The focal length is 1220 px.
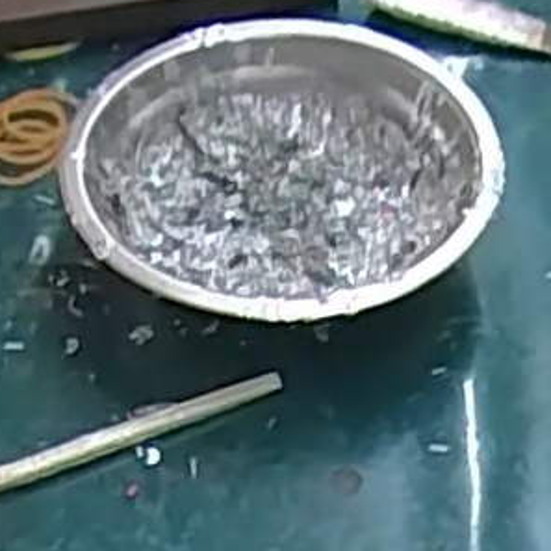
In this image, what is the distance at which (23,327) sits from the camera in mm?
375

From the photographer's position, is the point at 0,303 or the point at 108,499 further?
the point at 0,303

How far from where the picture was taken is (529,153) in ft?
1.376

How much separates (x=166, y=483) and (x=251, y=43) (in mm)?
156

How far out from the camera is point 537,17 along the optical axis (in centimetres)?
45.2

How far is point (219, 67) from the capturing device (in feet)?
1.341

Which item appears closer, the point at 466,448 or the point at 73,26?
the point at 466,448

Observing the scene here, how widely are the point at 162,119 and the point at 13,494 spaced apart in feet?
0.450

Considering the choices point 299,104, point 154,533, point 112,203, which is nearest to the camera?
point 154,533

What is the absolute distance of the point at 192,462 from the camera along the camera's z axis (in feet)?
1.117

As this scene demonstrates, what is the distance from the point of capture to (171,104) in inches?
15.98

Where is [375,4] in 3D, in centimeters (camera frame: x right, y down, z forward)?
(3.8, -10.1, 46.4)

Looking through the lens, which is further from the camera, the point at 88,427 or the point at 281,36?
the point at 281,36

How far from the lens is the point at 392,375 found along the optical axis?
1.180 feet

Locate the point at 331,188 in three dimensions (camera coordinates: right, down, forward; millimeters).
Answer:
(18, -28, 402)

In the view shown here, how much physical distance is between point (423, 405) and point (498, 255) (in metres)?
0.061

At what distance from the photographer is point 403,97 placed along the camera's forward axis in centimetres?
39.7

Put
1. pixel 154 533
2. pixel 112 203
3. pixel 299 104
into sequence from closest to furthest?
1. pixel 154 533
2. pixel 112 203
3. pixel 299 104

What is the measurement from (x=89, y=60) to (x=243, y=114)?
7.7cm

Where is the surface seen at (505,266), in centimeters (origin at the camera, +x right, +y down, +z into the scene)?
(7.2, -0.3, 38.2)

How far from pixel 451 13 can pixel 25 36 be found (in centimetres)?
15.8

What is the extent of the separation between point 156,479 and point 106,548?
2.5 cm

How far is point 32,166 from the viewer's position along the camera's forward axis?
423 mm
